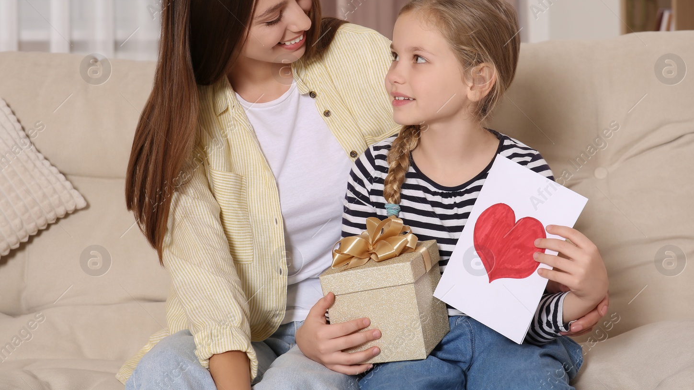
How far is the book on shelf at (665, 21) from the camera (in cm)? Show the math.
Edges: (664, 8), (664, 31)
Actual size ≈ 9.8 cm
Apparent size = 31 - 8 = 23 px
Focal length ≈ 640 px
Depth = focal length × actual size / apparent size = 640 × 9.8 / 23 = 272.7 cm
